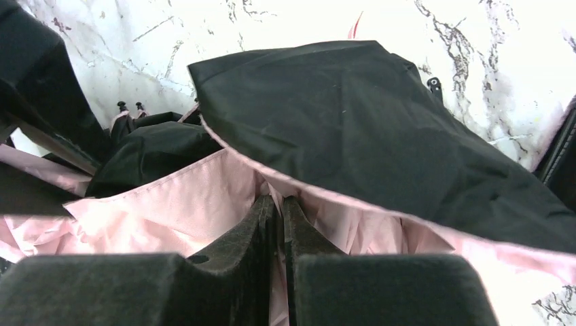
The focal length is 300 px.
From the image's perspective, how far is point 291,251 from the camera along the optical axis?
0.262 ft

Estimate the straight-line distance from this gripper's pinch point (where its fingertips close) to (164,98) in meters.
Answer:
0.110

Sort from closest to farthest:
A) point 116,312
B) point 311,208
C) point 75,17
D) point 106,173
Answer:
point 116,312, point 106,173, point 311,208, point 75,17

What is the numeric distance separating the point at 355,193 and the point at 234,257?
0.221ft

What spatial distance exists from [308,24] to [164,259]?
0.171m

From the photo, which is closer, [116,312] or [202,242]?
[116,312]

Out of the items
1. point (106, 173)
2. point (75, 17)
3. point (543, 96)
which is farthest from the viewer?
point (75, 17)

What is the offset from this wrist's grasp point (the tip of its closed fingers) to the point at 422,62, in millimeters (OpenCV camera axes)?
(82, -78, 19)

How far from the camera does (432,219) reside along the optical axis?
13.0cm

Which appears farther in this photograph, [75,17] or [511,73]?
[75,17]

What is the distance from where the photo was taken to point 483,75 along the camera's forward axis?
6.49 inches

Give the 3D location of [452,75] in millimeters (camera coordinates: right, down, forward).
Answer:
(93, -51, 167)

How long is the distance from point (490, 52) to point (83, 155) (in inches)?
8.39

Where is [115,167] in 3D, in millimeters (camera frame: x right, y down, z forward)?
(-64, 1, 107)

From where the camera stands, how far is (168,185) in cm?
10.2

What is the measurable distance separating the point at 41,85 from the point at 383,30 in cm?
16.2

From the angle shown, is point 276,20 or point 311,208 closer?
point 311,208

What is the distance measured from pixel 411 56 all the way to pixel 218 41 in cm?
11.7

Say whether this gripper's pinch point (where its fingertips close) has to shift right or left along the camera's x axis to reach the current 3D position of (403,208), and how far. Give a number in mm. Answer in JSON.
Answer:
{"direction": "right", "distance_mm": 55}

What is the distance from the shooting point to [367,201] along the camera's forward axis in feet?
0.414

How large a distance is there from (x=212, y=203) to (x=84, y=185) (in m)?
0.070

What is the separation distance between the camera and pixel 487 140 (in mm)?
169

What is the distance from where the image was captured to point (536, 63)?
0.525 feet

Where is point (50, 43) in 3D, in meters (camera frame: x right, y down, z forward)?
(-0.073, -0.037, 0.089)

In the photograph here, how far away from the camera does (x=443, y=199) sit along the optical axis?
13.3cm

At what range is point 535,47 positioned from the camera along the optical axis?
15.9 cm

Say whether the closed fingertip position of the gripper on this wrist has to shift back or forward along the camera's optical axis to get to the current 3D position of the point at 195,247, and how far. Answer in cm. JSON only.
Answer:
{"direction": "back", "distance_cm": 3.4}
